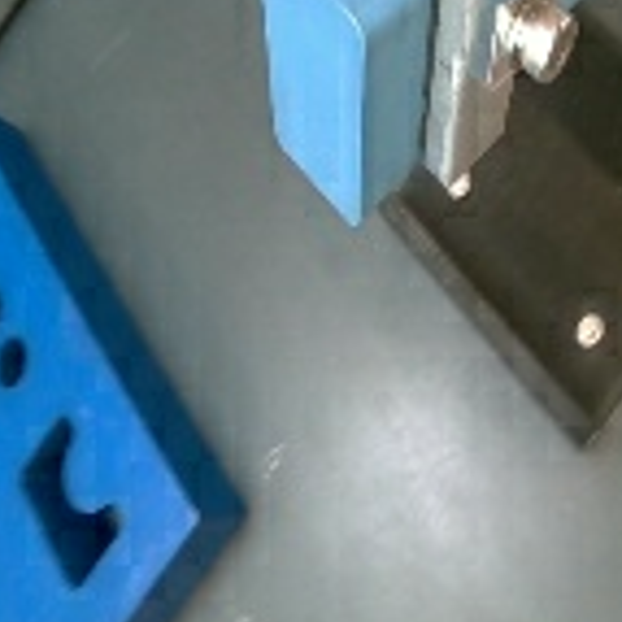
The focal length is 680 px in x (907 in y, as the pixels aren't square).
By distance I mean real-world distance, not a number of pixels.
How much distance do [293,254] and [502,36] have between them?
23.9 centimetres

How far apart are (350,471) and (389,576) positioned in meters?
0.04

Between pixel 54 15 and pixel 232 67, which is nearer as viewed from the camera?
pixel 232 67

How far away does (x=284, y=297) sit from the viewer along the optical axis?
0.34 meters

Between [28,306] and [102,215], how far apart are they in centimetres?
6.9

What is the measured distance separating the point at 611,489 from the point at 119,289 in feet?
0.84

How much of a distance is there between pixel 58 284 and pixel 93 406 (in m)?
0.05

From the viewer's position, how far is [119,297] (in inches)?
14.76

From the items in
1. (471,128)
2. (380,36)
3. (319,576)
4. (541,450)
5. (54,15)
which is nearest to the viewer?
(380,36)

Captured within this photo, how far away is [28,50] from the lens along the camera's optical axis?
42.3 centimetres

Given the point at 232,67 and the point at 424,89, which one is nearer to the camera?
the point at 424,89

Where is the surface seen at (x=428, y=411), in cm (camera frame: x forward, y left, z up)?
(31.2, -5.4, -3.4)

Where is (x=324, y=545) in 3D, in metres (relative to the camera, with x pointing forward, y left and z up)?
(0.322, -0.007, -0.080)

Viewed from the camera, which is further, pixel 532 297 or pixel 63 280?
pixel 63 280

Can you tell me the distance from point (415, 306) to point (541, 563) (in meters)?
0.10

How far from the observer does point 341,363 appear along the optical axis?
1.081 feet

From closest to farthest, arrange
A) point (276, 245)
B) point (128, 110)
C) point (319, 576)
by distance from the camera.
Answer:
point (319, 576)
point (276, 245)
point (128, 110)

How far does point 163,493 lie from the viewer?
0.30 m

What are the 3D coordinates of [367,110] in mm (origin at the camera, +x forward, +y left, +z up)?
(112, -10, 25)

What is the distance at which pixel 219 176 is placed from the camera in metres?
0.36

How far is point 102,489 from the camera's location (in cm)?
30.7

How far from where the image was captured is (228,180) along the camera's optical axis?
0.36 metres

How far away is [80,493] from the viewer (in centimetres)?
31.0
